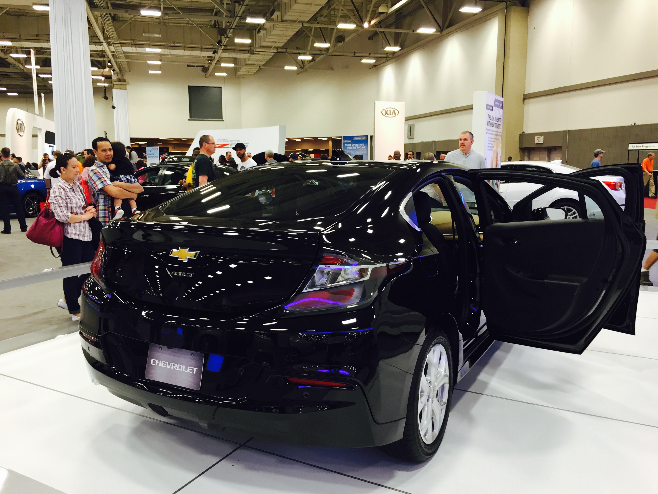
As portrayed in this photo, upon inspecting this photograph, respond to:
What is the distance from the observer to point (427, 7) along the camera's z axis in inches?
763

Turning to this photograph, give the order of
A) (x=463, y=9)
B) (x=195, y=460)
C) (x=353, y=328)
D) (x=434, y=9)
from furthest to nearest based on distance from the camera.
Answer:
(x=434, y=9) > (x=463, y=9) > (x=195, y=460) > (x=353, y=328)

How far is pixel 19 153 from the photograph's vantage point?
59.9 ft

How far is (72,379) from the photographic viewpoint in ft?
9.95

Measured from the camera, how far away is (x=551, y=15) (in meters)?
15.7

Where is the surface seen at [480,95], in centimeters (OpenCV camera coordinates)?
(283, -281, 934)

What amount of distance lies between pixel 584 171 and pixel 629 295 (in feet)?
2.59

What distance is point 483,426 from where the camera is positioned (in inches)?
97.3

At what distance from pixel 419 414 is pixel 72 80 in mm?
9897

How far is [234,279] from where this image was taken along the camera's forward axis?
176 centimetres

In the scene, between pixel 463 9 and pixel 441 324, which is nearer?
pixel 441 324

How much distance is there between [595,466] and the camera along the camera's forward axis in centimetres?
216

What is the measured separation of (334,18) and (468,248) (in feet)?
67.1

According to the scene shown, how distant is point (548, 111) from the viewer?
16297 millimetres

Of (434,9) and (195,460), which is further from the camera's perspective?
(434,9)

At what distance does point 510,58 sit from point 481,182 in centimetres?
1608

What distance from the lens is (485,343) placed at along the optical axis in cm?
282

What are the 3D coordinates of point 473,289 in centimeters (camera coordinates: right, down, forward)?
(76, 23, 265)

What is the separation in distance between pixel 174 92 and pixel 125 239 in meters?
27.3

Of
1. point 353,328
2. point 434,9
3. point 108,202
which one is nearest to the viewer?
point 353,328

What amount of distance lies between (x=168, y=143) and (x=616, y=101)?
74.1 ft

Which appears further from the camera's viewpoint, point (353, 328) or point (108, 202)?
point (108, 202)

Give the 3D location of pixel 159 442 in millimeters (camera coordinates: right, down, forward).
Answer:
(-771, 888, 2279)
